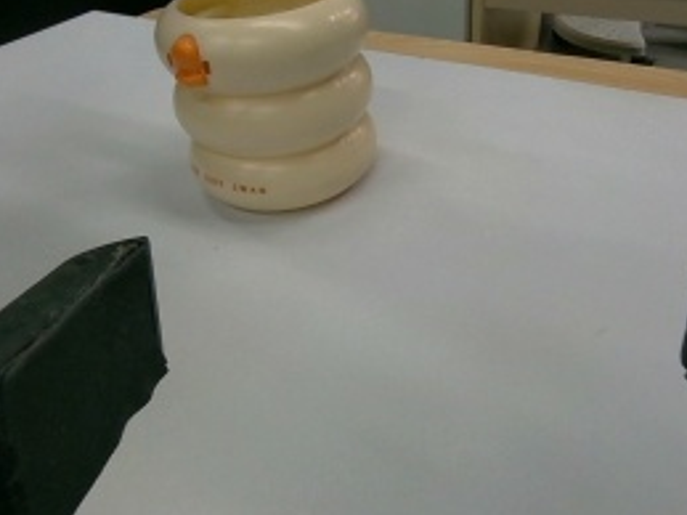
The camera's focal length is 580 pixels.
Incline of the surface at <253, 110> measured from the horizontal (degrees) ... 71 degrees
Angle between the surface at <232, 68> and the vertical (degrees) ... 1 degree
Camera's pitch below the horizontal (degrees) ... 40 degrees
